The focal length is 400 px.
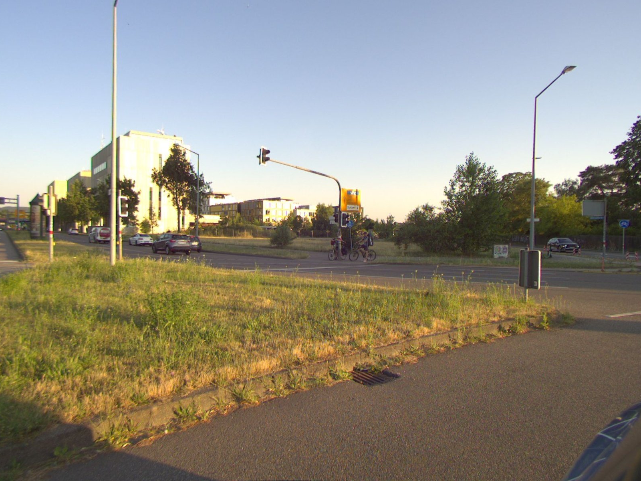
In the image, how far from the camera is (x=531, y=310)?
7.52 m

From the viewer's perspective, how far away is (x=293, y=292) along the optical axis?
28.0 ft

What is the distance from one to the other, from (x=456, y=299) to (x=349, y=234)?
87.5ft

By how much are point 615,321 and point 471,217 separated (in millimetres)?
25457

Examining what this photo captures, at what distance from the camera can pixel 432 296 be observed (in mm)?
8436

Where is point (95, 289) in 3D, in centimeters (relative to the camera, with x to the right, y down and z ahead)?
(-493, 102, 838)

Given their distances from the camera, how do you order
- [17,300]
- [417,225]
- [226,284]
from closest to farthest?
[17,300], [226,284], [417,225]

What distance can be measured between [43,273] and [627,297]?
15941mm

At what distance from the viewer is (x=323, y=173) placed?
82.9 ft

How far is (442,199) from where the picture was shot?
3161 centimetres

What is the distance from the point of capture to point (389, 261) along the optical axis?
79.1 feet

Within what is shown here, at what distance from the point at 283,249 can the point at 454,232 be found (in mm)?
13789

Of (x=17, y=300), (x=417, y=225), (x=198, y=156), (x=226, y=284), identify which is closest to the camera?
(x=17, y=300)

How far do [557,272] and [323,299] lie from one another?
49.9ft

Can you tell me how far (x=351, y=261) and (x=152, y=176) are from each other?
92.2ft

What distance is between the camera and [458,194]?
107 feet

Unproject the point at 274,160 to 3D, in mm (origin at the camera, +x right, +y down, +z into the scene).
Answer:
(-2627, -4410, 22434)

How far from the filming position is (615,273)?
19.1 m

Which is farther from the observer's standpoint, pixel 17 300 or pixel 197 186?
pixel 197 186

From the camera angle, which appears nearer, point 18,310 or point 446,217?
point 18,310

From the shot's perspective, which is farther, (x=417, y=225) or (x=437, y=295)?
(x=417, y=225)

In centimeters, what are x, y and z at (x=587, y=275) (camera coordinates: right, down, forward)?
(1113, 141, 1760)

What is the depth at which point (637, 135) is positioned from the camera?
5615 centimetres
